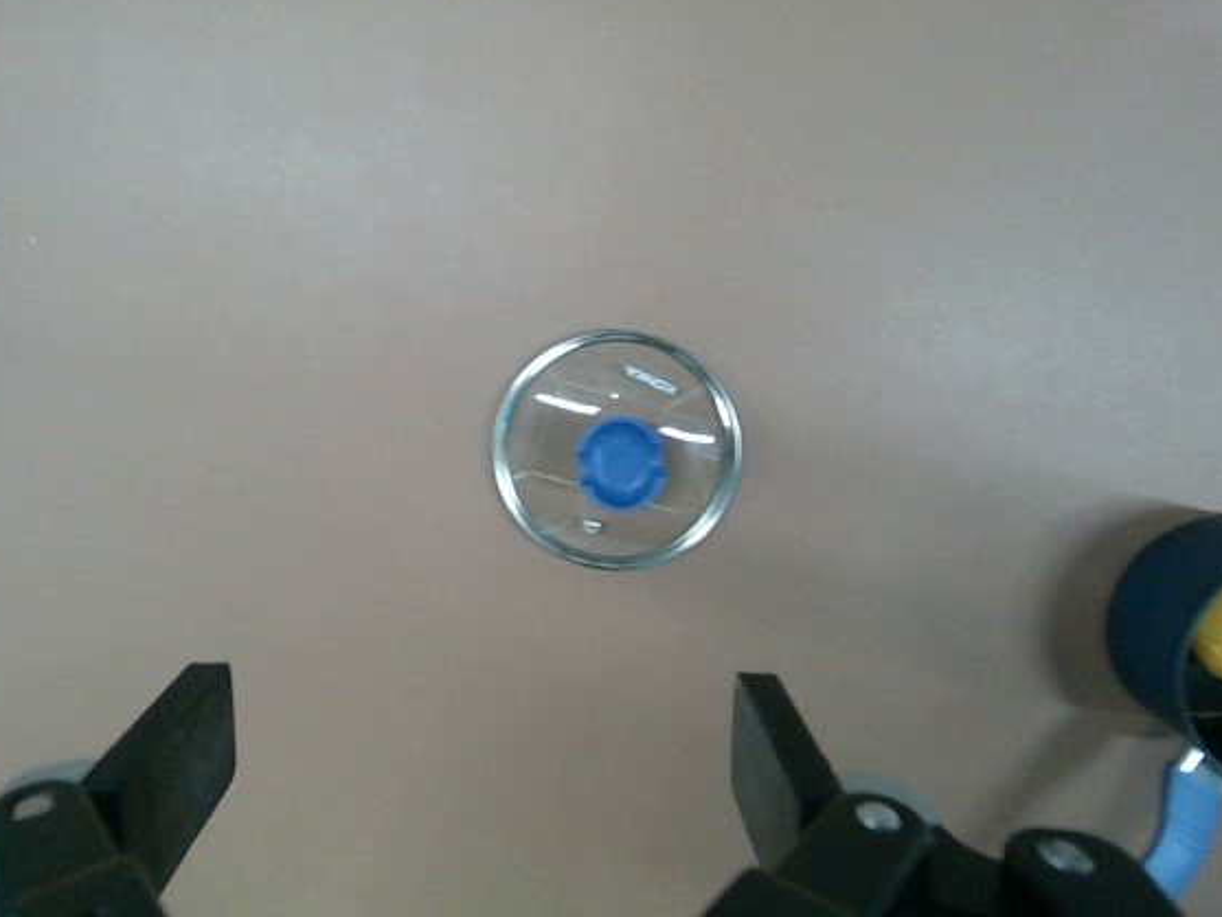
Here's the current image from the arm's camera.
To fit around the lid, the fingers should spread one hundred seventy-three millimetres.
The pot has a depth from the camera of five hundred fifty-four millimetres.
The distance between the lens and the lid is five hundred fifty-one millimetres.
